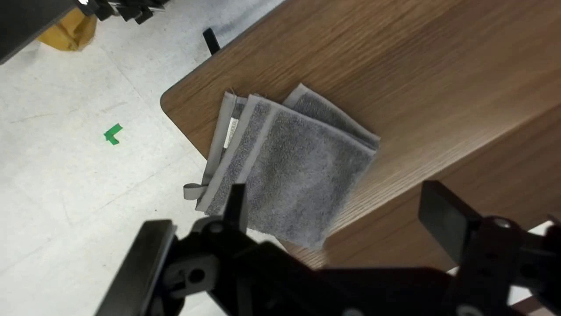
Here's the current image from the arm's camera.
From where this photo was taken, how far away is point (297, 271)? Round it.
About 3 inches
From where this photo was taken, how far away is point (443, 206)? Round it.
About 5 inches
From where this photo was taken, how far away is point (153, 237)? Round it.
About 4 inches
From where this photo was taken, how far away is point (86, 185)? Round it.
About 42 inches
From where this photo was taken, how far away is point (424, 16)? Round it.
About 13 inches
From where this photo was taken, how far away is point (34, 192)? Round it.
About 42 inches
